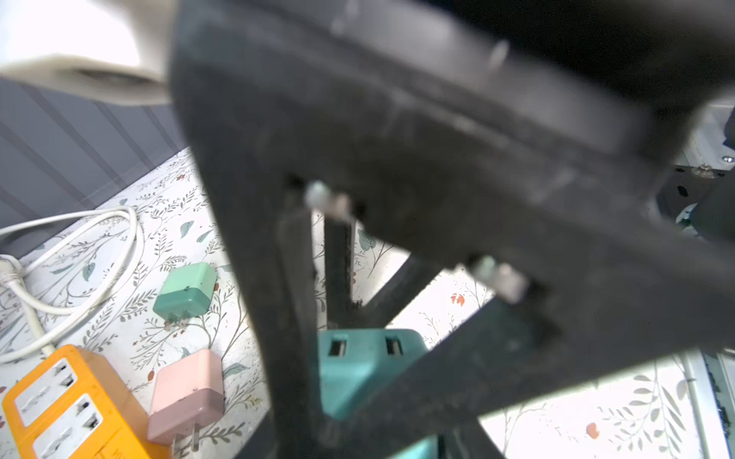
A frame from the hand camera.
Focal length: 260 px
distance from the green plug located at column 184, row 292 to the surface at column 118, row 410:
9 centimetres
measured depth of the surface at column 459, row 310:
22 centimetres
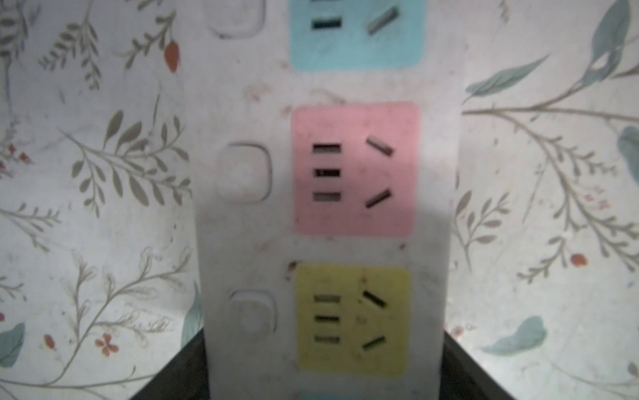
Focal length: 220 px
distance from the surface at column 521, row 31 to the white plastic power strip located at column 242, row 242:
12 centimetres
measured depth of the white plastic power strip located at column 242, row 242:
7 centimetres
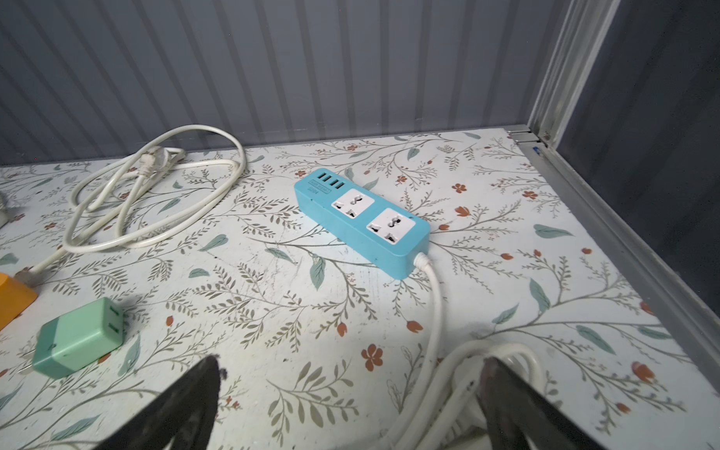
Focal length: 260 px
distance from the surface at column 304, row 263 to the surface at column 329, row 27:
32 centimetres
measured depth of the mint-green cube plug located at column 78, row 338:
19 centimetres
